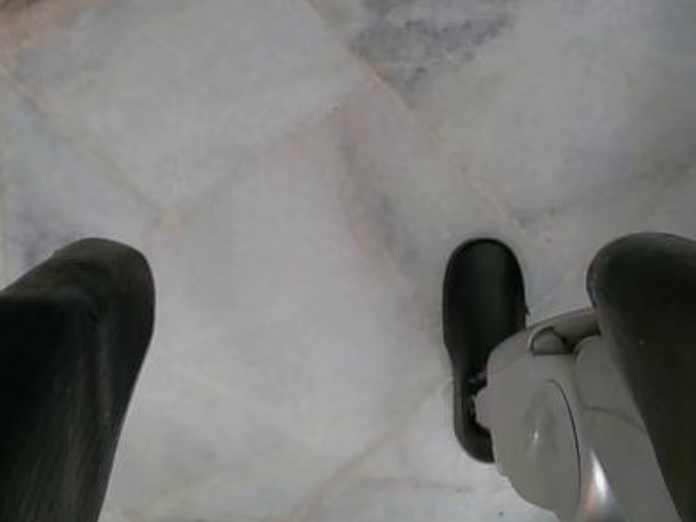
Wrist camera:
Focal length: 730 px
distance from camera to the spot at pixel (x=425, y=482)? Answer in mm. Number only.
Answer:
657
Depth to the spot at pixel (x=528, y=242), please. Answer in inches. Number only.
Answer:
24.8
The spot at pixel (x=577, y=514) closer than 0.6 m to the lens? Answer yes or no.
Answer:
Yes.
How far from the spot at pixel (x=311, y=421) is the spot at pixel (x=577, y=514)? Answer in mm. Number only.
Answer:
390
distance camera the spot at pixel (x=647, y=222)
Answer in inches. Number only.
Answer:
24.5
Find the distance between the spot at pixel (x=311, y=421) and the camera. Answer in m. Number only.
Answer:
0.657
